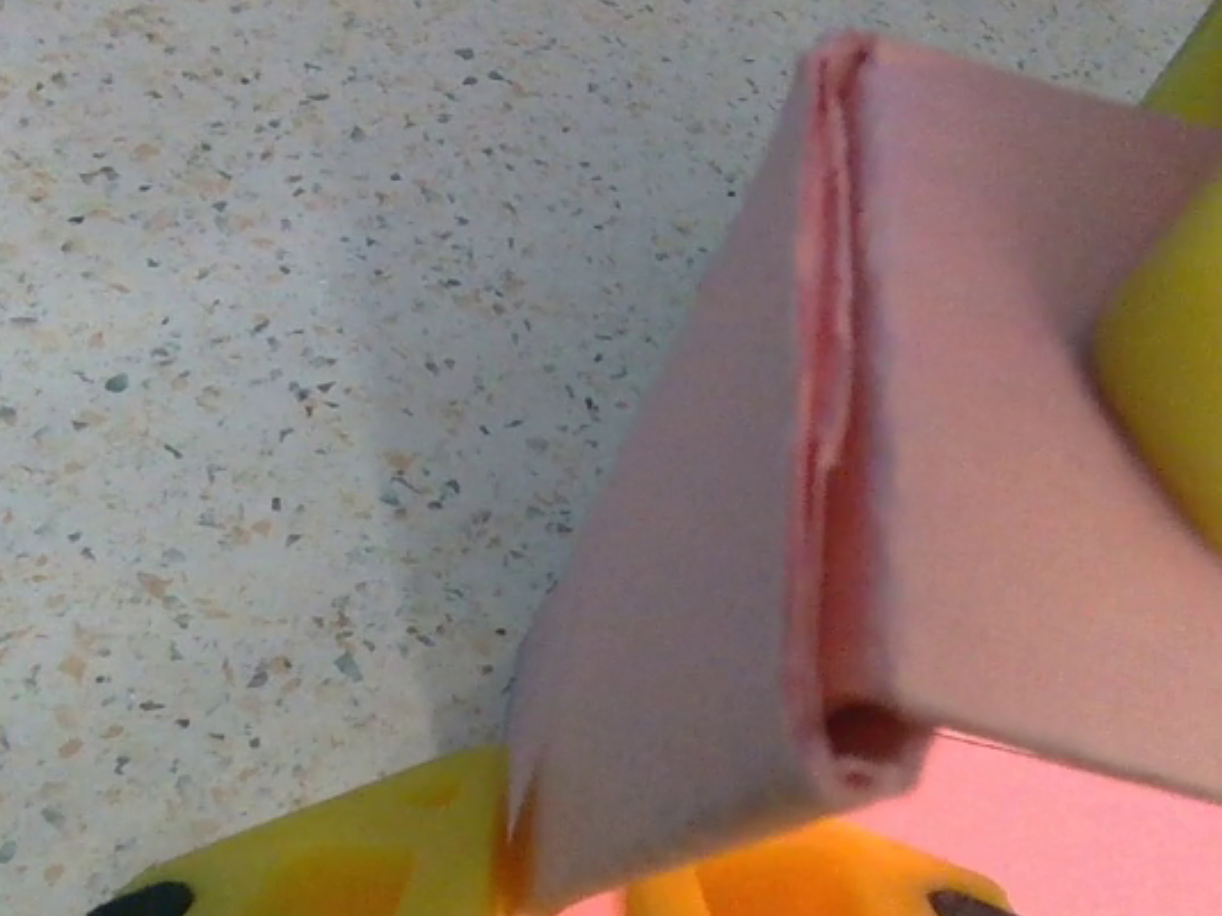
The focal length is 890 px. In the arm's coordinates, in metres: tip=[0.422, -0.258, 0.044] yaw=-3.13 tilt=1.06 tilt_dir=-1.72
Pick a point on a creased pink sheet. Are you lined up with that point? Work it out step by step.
Creased pink sheet: pixel (878, 526)
Going straight down, the gripper lands at: (557, 796)
Offset right in the image ≈ 0.000 m
Offset up in the image ≈ 0.000 m
Image right, in the arm's axes = (cos(yaw), sin(yaw)) = (cos(-3.13), sin(-3.13)) = (-1.000, -0.012)
Image up, in the arm's axes = (-sin(yaw), cos(yaw)) = (0.012, -1.000)
Move = offset right · image right + offset up · image up = 0.000 · (-1.000, -0.012) + 0.000 · (0.012, -1.000) = (0.000, 0.000) m
Goal = tip + move = (0.422, -0.258) + (0.000, 0.000) = (0.422, -0.258) m
Distance to move = √(0.000² + 0.000²) = 0.000 m
Lined up (within 0.02 m)? 0.000 < 0.02, so yes
